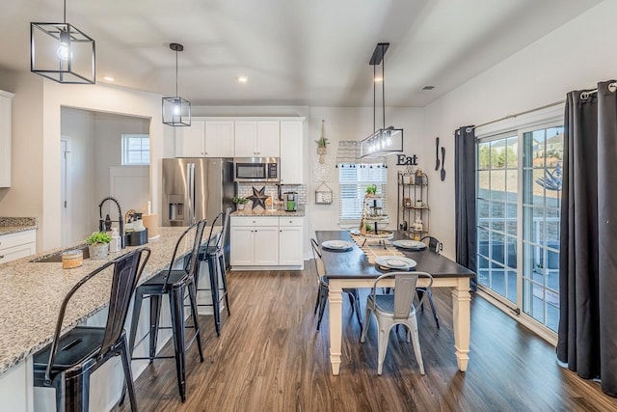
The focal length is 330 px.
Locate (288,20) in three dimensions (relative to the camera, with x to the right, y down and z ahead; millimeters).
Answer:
(-162, -1516, 2684)

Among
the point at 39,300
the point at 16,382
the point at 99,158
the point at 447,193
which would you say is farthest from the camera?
the point at 99,158

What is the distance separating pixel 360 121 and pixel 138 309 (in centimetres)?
474

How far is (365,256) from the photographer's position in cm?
283

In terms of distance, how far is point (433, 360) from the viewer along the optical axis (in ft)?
8.42

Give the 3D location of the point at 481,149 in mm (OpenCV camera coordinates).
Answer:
(2175, -715, 4117)

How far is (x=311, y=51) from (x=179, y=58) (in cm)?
142

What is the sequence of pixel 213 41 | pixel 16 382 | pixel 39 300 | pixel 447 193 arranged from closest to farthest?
pixel 16 382, pixel 39 300, pixel 213 41, pixel 447 193

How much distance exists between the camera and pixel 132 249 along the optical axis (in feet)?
7.91

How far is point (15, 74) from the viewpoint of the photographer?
3.86 meters

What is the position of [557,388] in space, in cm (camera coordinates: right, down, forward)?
(169, 123, 222)

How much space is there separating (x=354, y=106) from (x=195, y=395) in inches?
194

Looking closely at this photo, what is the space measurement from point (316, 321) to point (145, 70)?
3486mm

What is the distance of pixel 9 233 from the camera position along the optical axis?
3.48 meters

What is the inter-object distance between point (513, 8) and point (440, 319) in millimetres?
2775

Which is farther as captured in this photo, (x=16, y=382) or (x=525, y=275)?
(x=525, y=275)

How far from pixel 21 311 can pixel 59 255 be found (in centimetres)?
119

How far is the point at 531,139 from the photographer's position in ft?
10.5

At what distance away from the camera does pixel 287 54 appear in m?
3.37

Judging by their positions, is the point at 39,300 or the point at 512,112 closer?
the point at 39,300

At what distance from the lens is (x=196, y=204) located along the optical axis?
4996 millimetres

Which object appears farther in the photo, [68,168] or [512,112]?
[68,168]

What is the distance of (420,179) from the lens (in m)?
5.66
